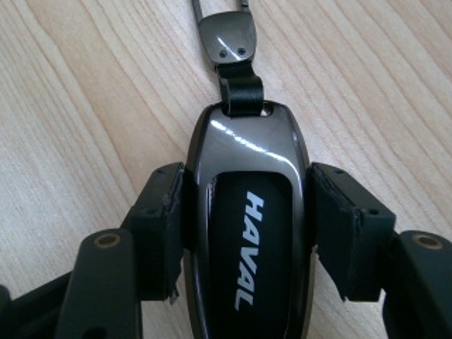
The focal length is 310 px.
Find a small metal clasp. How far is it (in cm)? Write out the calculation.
Pixel: (226, 28)
Edges: (199, 34), (254, 24)
Size in pixels = sqrt((254 - 199)^2 + (34 - 24)^2) = 56 px
Physical size: about 2.1 cm
Distance from the camera = focal length * physical size / size in pixels = 310 * 2.1 / 56 = 11.6 cm
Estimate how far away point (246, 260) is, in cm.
8.4
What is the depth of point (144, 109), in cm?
11.6
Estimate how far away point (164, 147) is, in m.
0.11
